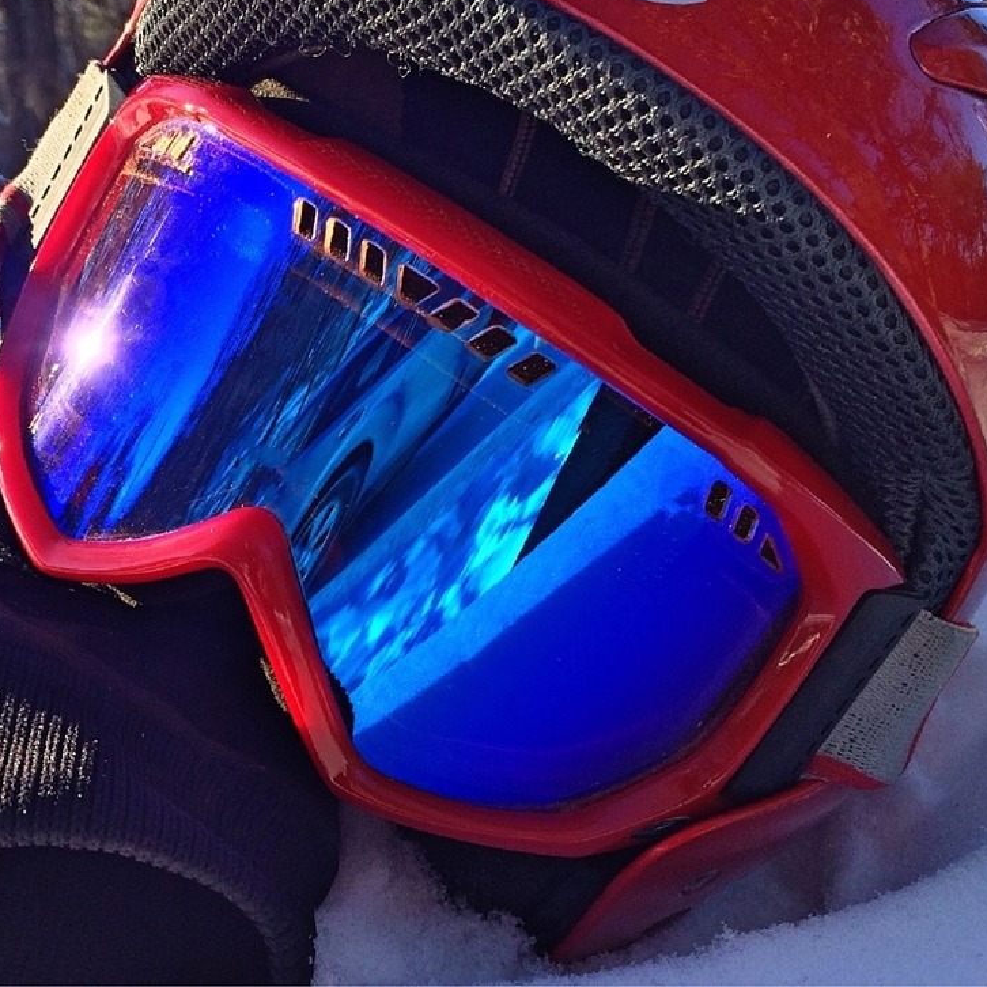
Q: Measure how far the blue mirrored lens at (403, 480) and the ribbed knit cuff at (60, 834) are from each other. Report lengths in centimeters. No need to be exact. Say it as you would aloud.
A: Nine centimetres.
